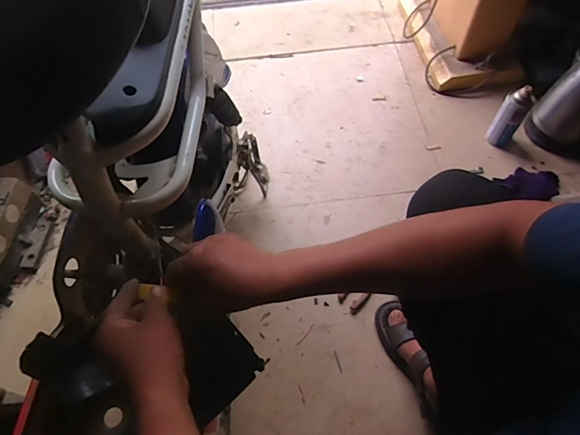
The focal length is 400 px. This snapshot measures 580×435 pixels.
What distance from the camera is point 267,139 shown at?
3.754ft

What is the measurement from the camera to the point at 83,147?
43.4cm

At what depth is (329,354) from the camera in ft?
2.745

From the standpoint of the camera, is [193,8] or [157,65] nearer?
[157,65]

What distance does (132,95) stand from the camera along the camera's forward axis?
456mm

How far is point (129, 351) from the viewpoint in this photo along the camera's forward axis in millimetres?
372

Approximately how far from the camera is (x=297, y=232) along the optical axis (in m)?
0.988

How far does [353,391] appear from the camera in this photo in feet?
2.618

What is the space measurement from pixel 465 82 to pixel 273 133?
0.612m

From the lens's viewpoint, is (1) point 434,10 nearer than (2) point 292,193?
No

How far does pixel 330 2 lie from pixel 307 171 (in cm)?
79.0

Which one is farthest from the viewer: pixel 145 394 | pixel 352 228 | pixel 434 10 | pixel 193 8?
pixel 434 10

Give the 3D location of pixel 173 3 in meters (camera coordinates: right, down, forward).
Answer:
(-0.146, -0.267, 0.513)

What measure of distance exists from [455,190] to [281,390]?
54.7 cm

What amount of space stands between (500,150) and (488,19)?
393mm

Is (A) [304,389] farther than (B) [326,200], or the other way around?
(B) [326,200]

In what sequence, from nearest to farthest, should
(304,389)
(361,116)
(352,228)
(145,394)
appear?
(145,394) < (304,389) < (352,228) < (361,116)

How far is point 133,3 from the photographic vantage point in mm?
332

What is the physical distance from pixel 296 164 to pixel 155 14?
0.649 meters

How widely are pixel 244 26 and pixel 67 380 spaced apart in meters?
1.237

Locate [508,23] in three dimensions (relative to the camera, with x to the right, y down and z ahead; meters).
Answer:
(0.659, -0.582, 1.205)

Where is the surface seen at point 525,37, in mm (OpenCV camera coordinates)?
(723, -550, 1224)

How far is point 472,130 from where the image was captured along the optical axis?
1.179m
